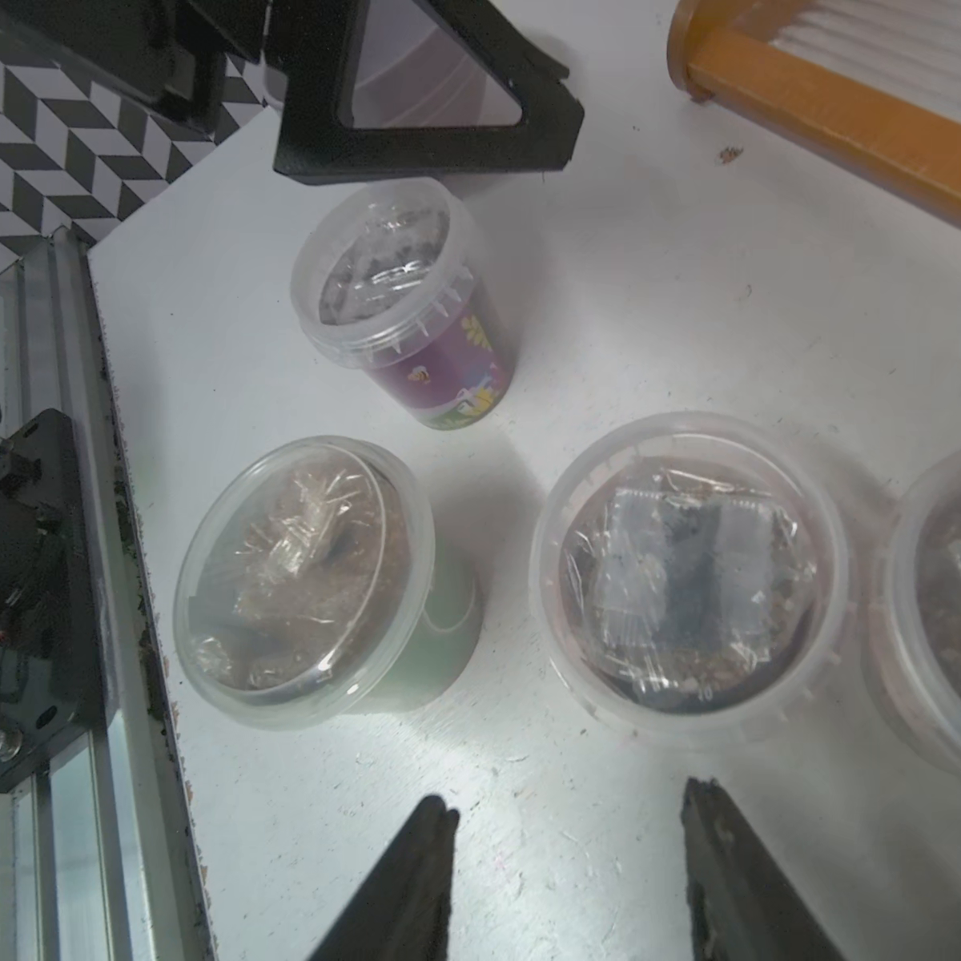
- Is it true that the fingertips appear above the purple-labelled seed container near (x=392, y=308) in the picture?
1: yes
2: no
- 2: no
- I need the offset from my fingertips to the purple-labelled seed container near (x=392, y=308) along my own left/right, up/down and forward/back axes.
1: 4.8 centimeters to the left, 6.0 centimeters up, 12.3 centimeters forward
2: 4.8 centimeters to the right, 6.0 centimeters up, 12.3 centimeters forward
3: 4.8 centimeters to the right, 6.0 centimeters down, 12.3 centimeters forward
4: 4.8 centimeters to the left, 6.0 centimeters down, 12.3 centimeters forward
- 1: 4.8 centimeters to the left, 6.0 centimeters up, 12.3 centimeters forward
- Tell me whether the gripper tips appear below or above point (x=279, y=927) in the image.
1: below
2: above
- 2: above
